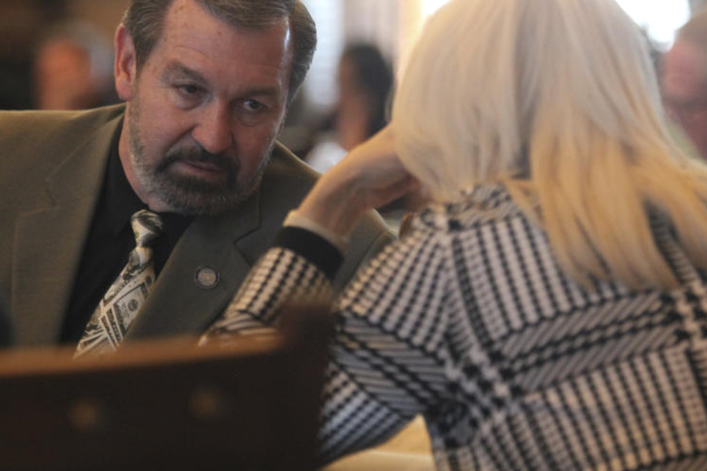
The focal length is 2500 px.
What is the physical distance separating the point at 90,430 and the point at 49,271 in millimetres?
2531

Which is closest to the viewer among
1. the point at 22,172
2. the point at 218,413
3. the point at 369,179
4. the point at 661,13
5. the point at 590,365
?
the point at 218,413

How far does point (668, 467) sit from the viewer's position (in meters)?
2.83

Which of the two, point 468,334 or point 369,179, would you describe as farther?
point 369,179

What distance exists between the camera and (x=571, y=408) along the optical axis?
9.24 ft

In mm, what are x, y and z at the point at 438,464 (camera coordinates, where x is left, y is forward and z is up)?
(-101, 2985, -274)

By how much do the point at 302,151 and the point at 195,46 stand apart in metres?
7.17

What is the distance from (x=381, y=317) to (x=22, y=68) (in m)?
16.4

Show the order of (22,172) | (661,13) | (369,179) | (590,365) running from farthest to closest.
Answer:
(661,13)
(22,172)
(369,179)
(590,365)

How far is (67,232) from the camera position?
166 inches

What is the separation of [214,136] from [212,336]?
78 centimetres

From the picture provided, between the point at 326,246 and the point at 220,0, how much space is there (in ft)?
2.90

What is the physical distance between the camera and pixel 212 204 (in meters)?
4.12

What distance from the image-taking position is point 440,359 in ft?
9.42

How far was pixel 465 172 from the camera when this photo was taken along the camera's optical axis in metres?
3.05

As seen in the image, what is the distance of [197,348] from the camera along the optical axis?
1620mm

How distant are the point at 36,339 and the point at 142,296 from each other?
0.19m

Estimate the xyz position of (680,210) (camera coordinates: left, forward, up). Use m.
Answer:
(-0.37, 2.86, 0.03)

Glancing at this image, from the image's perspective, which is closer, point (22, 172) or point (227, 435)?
point (227, 435)

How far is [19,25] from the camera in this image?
753 inches

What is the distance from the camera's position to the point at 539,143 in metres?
2.98

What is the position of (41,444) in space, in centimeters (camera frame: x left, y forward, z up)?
(20, 161, -13)

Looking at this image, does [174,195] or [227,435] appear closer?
[227,435]
